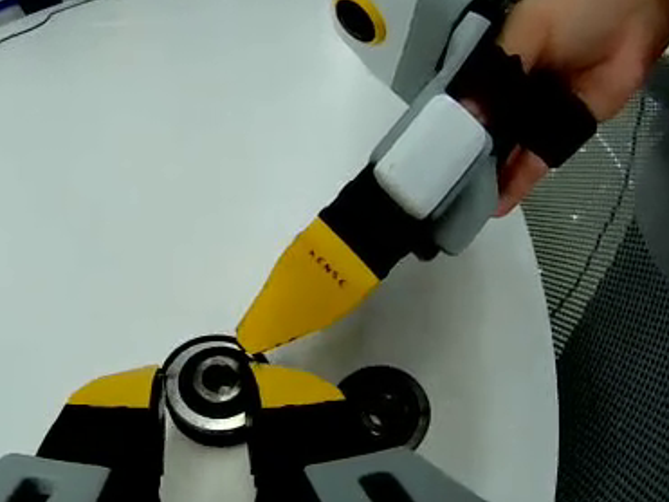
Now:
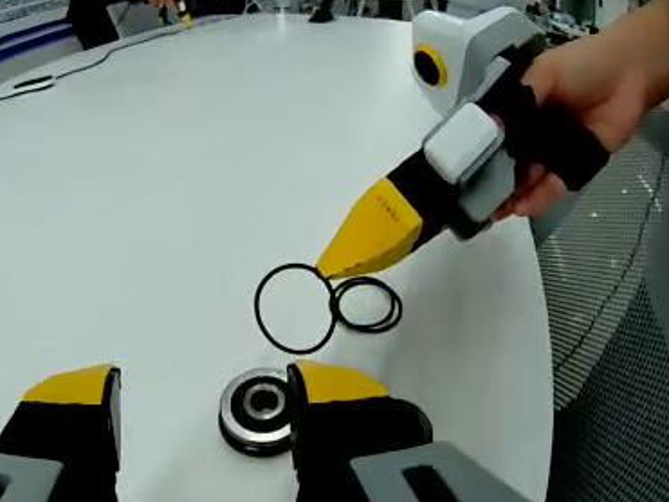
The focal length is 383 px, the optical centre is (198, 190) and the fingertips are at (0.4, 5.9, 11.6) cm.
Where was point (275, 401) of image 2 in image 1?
[231, 379]
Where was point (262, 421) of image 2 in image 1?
[216, 404]
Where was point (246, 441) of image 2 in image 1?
[199, 429]
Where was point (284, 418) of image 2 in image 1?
[239, 404]
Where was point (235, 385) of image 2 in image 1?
[183, 359]
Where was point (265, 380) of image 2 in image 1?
[220, 352]
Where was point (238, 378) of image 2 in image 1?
[188, 349]
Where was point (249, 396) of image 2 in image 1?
[201, 372]
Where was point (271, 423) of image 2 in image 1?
[226, 407]
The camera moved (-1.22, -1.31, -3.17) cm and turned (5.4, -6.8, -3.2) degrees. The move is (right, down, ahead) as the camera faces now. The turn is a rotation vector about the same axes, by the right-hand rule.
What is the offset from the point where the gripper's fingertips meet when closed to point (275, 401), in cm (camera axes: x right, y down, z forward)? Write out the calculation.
In image 1: (231, 379)
Lens distortion: too large to triangulate
Estimated depth ~ 15.6 cm
Right of the camera ~ 3.6 cm
Down from the camera ~ 9.8 cm
From the fingertips = (right, down, depth) - fingertips = (3.6, 9.8, 15.6) - (0.4, 5.9, 11.6) = (3.2, 3.9, 4.0) cm
Between the fingers? no
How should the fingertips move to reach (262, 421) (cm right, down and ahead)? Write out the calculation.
In image 1: (216, 404)
Lens distortion: too large to triangulate
Estimated depth ~ 14.8 cm
Right of the camera ~ 2.8 cm
Down from the camera ~ 10.4 cm
From the fingertips = (right, down, depth) - fingertips = (2.8, 10.4, 14.8) - (0.4, 5.9, 11.6) = (2.4, 4.5, 3.2) cm
Between the fingers? no
